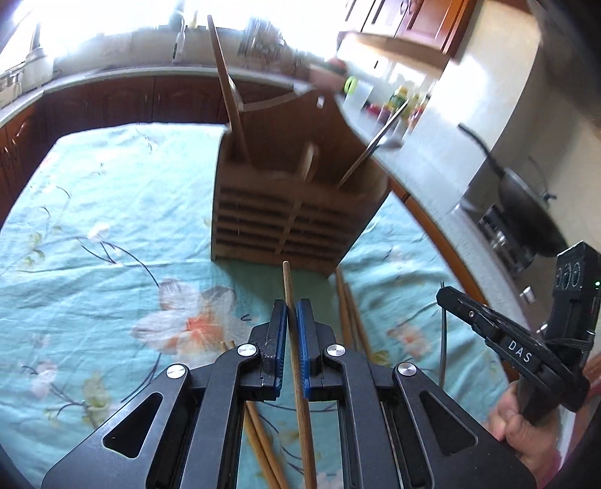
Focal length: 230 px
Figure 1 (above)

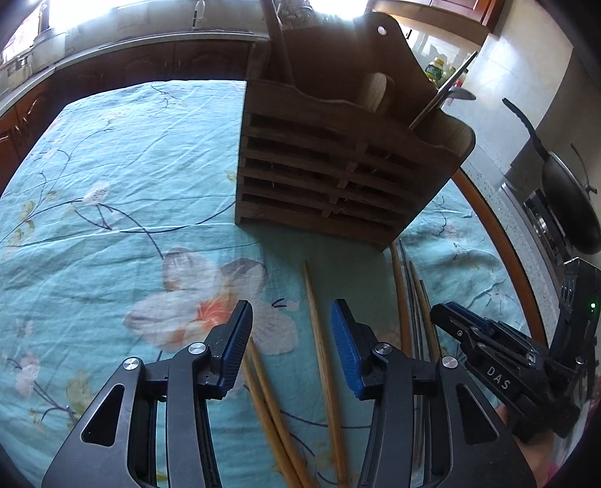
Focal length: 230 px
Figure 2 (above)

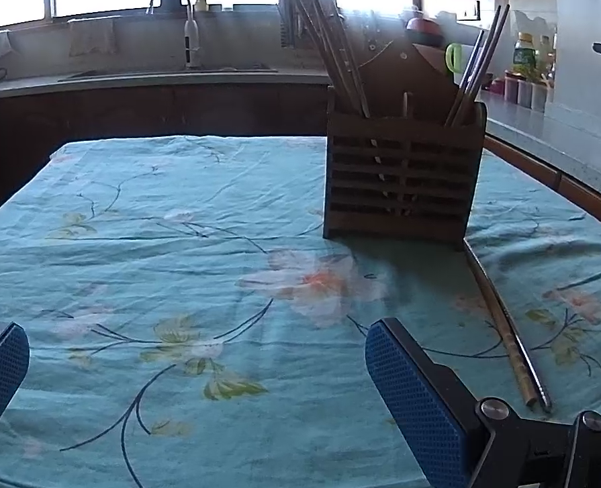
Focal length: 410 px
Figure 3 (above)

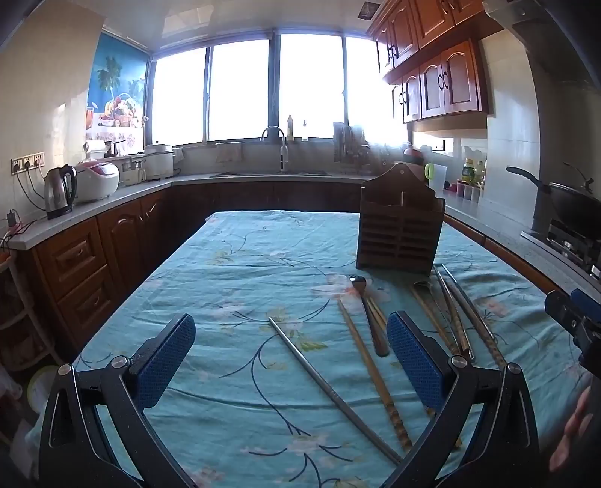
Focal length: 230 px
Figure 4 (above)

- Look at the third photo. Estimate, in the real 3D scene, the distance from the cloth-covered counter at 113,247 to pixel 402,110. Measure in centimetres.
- 30.2 cm.
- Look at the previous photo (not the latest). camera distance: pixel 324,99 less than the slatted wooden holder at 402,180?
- No.
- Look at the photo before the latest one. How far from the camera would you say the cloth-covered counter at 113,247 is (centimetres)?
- 34.1 cm.
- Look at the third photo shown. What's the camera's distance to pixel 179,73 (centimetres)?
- 139.3 cm.
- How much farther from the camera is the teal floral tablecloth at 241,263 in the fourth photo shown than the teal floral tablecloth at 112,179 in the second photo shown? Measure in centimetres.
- 22.7 cm.
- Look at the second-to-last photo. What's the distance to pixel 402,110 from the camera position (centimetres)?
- 38.6 cm.
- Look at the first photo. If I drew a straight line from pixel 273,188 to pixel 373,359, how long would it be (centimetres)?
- 20.0 cm.
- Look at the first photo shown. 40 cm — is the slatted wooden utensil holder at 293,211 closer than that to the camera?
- Yes.
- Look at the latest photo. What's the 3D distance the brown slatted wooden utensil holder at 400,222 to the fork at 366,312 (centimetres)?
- 16.3 cm.
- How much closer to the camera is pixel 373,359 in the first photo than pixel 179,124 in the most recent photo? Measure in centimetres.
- 168.3 cm.
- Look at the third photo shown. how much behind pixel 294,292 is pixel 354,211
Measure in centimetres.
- 7.3 cm.
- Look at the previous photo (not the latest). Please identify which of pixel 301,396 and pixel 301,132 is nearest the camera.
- Pixel 301,396.
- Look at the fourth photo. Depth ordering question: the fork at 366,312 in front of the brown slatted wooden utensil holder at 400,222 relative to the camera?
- Yes.
